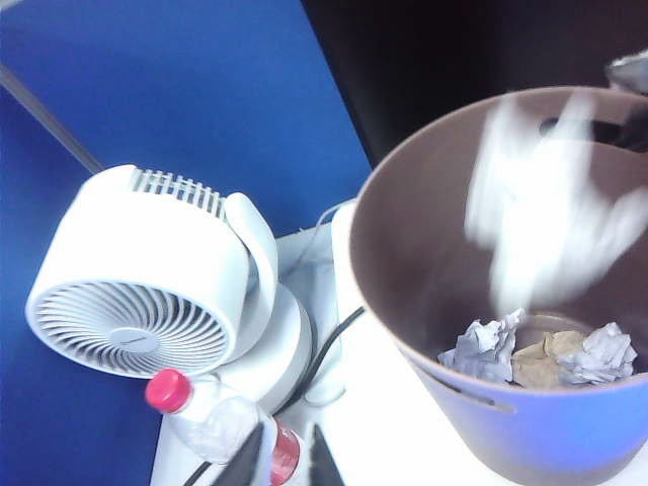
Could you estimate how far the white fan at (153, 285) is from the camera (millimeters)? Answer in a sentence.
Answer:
Measured from the camera, the white fan at (153, 285) is 405 mm away.
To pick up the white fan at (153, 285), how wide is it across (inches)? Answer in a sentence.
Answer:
The width of the white fan at (153, 285) is 9.3 in.
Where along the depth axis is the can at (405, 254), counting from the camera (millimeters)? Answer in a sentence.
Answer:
The range from the camera to the can at (405, 254) is 353 mm.
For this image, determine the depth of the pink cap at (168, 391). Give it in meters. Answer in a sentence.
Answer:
The depth of the pink cap at (168, 391) is 0.369 m.
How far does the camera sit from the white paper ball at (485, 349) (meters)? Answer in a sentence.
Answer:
In camera coordinates, the white paper ball at (485, 349) has a depth of 0.401 m.
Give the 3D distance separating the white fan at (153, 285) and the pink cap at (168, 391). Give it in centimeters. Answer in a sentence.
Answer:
The segment joining the white fan at (153, 285) and the pink cap at (168, 391) has a length of 9.3 cm.
